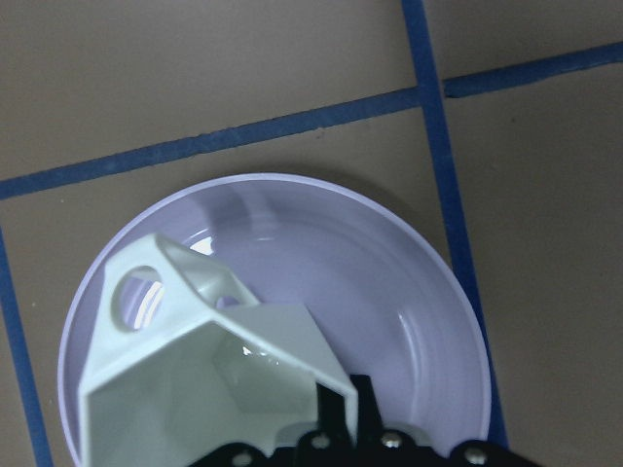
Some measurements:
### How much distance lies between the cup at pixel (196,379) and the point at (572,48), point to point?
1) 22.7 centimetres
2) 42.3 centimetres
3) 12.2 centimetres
1

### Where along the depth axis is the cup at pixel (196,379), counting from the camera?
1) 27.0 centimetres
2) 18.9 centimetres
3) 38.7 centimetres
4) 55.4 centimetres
2

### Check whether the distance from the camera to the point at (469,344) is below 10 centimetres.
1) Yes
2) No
2

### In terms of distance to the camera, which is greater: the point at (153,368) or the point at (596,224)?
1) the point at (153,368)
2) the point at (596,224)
2

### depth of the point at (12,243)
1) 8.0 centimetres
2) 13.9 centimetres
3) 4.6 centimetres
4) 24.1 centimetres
4

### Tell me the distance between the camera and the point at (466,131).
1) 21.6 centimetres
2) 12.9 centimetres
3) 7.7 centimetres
1

